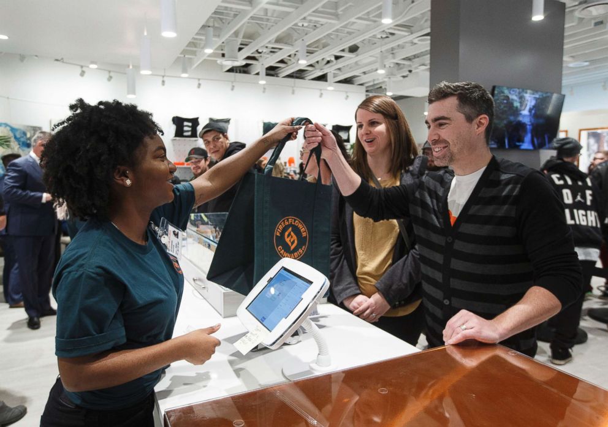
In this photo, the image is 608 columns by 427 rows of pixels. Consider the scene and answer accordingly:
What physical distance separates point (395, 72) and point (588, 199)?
24.8ft

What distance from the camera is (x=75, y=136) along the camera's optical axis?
1.07 meters

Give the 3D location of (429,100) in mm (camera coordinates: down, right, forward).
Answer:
(-417, 461, 1577)

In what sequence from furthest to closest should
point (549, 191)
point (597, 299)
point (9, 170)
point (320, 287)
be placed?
point (597, 299) > point (9, 170) > point (549, 191) > point (320, 287)

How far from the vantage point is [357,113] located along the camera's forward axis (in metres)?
2.00

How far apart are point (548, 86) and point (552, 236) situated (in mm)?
4877

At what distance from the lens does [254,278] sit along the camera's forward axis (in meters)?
1.37

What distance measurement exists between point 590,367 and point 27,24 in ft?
25.1

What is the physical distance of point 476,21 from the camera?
452cm

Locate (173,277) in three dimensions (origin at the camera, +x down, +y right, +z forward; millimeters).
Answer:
(180, -366, 1198)

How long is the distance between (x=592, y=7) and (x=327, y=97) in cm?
702

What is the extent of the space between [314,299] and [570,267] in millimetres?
744

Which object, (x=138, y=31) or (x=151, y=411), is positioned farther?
(x=138, y=31)

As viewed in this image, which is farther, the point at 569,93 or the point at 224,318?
the point at 569,93

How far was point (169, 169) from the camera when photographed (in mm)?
1185

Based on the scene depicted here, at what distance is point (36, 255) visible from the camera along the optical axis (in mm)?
4426

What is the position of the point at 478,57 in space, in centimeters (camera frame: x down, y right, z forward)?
(-167, 188, 461)

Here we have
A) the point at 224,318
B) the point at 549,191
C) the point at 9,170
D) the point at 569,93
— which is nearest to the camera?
the point at 549,191

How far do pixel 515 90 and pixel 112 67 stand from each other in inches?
306

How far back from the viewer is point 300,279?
1.16 m

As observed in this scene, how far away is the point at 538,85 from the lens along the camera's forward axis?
514cm

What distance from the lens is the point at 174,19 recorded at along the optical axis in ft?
12.5

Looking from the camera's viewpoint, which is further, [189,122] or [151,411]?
[189,122]
